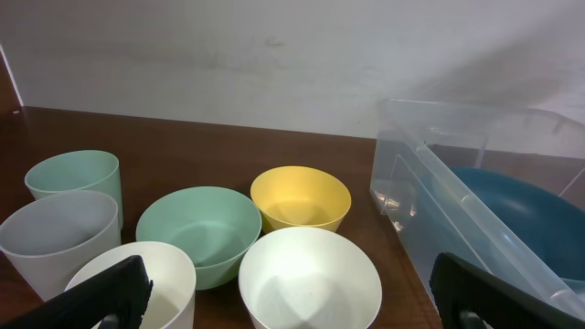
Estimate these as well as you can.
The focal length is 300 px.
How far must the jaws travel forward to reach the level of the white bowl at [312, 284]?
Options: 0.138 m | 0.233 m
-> 0.138 m
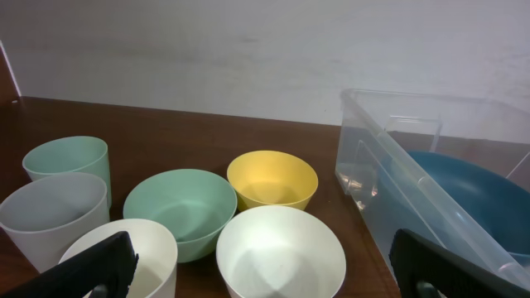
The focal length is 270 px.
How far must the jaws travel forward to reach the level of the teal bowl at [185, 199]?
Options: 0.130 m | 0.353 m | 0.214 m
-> 0.214 m
